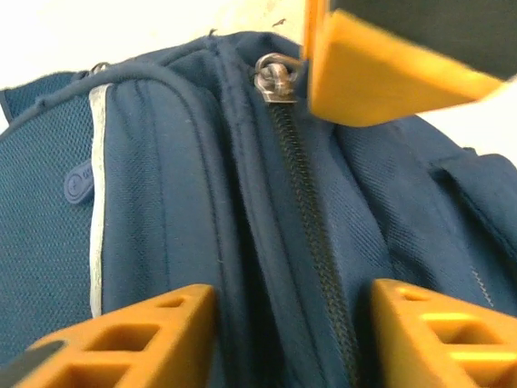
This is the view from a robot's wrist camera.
Prompt: Guess how far the bag at <154, 178> is from the lens.
Response: 123 millimetres

Prompt: How much further along its pointing direction must the tool tip go to reach the level of the zip slider at <273, 85>?
Response: 41 millimetres

Prompt: Could you work out how far sideways the hand needs to shift to line up with the zip slider at <273, 85>?
Response: left by 7 millimetres

Prompt: In the gripper frame, what's the up/down move from the current aim to the bag at <154, 178>?
Response: up by 15 millimetres

Prompt: The bag at <154, 178>: left or right of the hand?
Response: left

